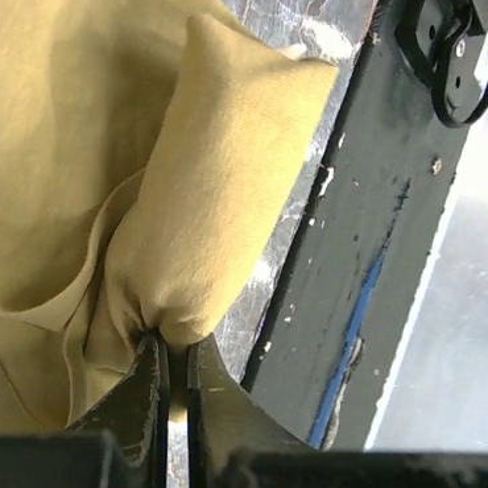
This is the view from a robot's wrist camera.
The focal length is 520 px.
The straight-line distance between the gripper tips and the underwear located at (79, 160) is 5.8 cm.
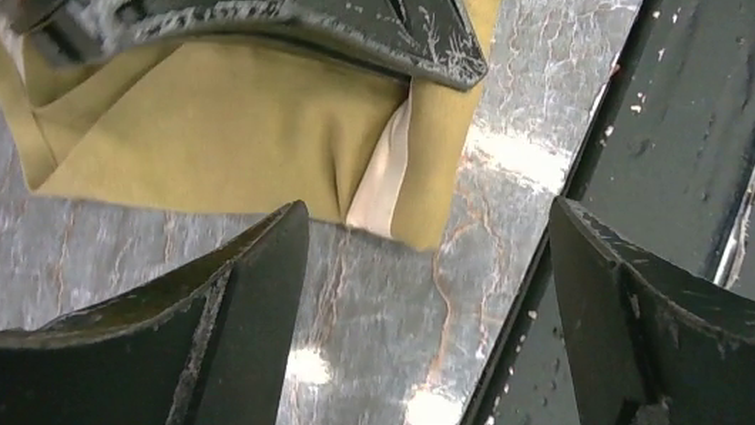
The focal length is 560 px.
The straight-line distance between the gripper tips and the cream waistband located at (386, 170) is 4.7 cm.
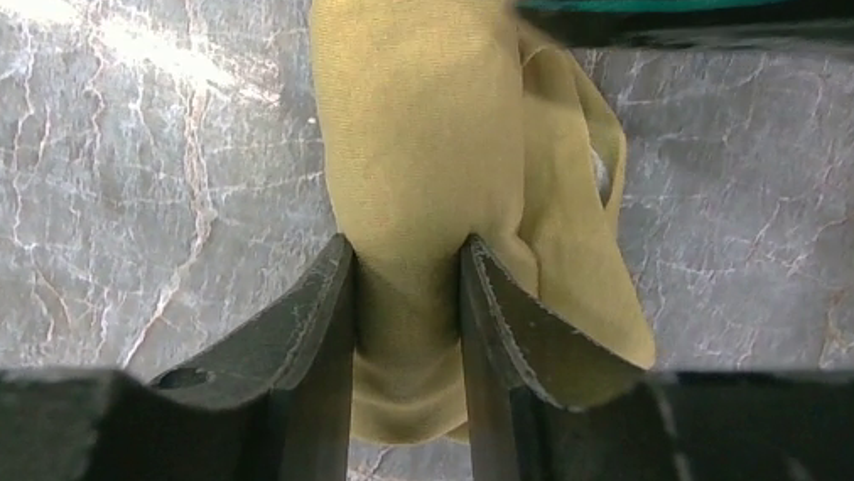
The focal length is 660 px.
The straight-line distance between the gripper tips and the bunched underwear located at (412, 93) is 4.2 cm.
